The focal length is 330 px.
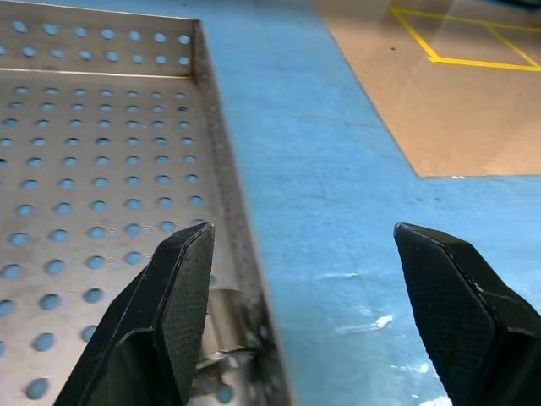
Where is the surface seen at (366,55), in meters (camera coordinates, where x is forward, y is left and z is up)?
(0.332, -0.102, 0.151)

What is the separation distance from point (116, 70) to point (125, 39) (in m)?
0.02

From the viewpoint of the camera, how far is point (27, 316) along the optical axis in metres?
0.12

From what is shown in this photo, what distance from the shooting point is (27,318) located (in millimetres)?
124

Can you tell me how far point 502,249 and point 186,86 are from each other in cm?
22.9

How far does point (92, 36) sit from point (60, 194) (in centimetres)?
10.9

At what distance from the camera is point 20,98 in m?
0.19

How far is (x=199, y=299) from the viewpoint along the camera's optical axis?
0.09 meters

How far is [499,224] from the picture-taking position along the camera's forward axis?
0.705ft

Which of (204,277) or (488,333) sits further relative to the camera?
(204,277)

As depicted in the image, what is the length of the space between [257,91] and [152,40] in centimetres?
7.7

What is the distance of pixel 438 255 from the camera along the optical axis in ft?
0.26

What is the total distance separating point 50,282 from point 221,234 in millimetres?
74

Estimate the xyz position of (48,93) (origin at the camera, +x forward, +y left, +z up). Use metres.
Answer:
(0.199, 0.130, 0.068)

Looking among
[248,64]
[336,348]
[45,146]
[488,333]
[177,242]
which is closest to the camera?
[488,333]

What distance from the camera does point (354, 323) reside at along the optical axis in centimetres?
14.8

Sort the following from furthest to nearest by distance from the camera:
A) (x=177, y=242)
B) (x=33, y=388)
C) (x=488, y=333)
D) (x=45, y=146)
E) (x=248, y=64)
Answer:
(x=248, y=64)
(x=45, y=146)
(x=33, y=388)
(x=177, y=242)
(x=488, y=333)

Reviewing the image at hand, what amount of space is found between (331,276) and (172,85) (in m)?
0.17

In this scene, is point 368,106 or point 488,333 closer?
point 488,333

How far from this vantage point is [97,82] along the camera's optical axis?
0.703 feet

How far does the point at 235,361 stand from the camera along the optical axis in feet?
0.42

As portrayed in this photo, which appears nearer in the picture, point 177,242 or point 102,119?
point 177,242

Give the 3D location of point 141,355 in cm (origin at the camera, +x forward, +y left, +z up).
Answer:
(6.1, 2.2, -2.7)
